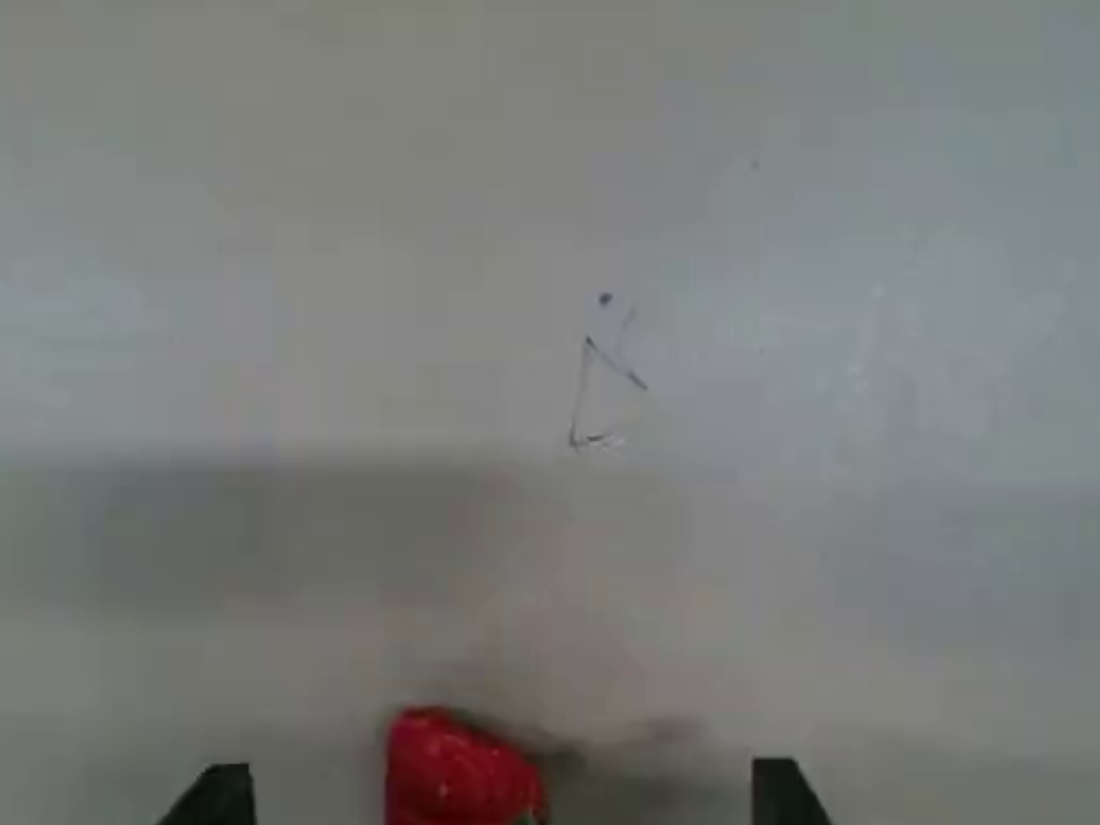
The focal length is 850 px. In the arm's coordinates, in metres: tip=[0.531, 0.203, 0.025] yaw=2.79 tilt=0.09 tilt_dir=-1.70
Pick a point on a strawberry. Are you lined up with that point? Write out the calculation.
Strawberry: at (461, 802)
Where the gripper would land: (512, 757)
Offset right in the image ≈ -0.009 m
Offset up in the image ≈ -0.007 m
Image right, in the arm's axes = (cos(yaw), sin(yaw)) = (cos(2.79), sin(2.79)) = (-0.939, 0.344)
Image up, in the arm's axes = (-sin(yaw), cos(yaw)) = (-0.344, -0.939)
Move = offset right * image right + offset up * image up = -0.009 * (-0.939, 0.344) + (-0.007) * (-0.344, -0.939) = (0.011, 0.003) m
Target = tip + move = (0.531, 0.203) + (0.011, 0.003) = (0.542, 0.206) m
Distance to move = sqrt(0.011^2 + 0.003^2) = 0.011 m
Lined up (within 0.02 m)? 0.011 < 0.02, so yes
